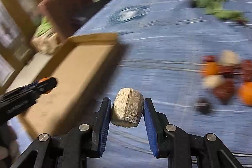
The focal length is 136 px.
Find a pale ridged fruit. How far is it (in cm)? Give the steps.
Pixel: (128, 107)
Edges: (123, 127), (132, 88)
Span in the image = sqrt((132 - 123)^2 + (127 - 88)^2) = 40 px
Physical span: about 3.4 cm
Distance from the camera = focal length * physical span / span in the image = 136 * 3.4 / 40 = 11.6 cm
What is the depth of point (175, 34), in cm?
30.2
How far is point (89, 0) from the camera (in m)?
1.595
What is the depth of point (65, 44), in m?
0.410
